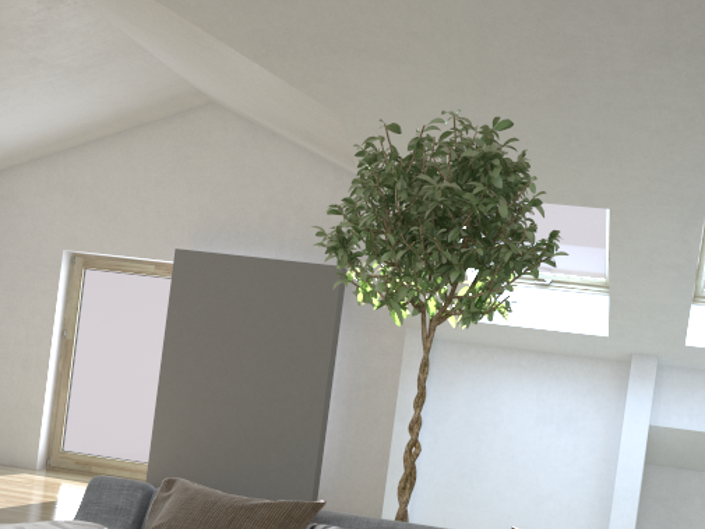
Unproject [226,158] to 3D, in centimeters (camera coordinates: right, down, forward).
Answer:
(-118, -98, 1197)

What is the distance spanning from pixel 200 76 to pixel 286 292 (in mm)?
2123

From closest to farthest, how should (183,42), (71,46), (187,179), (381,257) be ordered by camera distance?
(381,257) → (183,42) → (71,46) → (187,179)

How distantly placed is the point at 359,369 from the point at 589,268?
8.79ft

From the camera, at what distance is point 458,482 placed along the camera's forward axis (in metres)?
10.1

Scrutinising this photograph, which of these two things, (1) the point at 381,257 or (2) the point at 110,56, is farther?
(2) the point at 110,56

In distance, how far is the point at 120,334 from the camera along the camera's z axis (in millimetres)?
12218

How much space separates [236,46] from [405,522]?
4.35m

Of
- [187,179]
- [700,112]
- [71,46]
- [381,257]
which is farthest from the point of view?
[187,179]

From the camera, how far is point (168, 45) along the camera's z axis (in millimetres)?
9263

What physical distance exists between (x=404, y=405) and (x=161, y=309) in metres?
3.10

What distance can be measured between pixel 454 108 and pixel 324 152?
362 centimetres

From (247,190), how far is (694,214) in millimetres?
5077

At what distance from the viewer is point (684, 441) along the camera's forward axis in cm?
999

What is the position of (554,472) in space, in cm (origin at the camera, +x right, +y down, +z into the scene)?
(166, 169, 996)

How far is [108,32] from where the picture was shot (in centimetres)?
1008

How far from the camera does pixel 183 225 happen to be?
11983 millimetres

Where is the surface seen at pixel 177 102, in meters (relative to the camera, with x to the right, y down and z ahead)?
(-1.61, -1.47, 11.87)

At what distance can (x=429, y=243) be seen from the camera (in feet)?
13.3

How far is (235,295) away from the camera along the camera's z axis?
11423 millimetres

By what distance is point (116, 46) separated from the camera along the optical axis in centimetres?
1037

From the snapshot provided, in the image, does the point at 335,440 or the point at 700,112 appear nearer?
the point at 700,112
